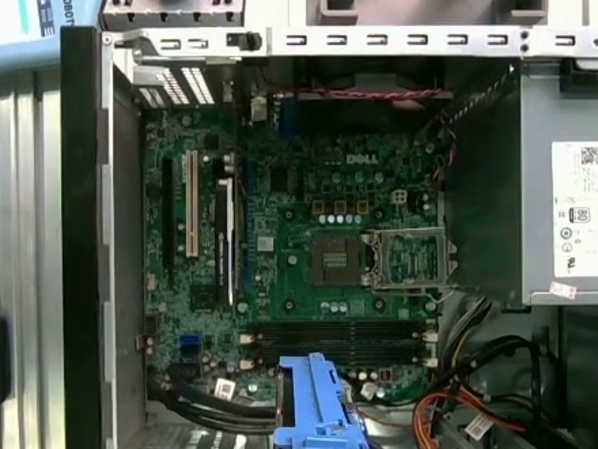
Please report the distance between the lens and the spot at pixel (245, 91). around 40.9 cm
I'd like the distance from the camera to the spot at pixel (307, 263). around 44.7 cm
Camera distance of the spot at pixel (374, 14)? around 46.9 cm
Need depth of the spot at pixel (128, 278) from the camera. around 40.6 cm
How far away from the viewer does the spot at pixel (260, 144) sit? around 45.3 cm
Estimate depth: the spot at pixel (170, 321). around 44.0 cm
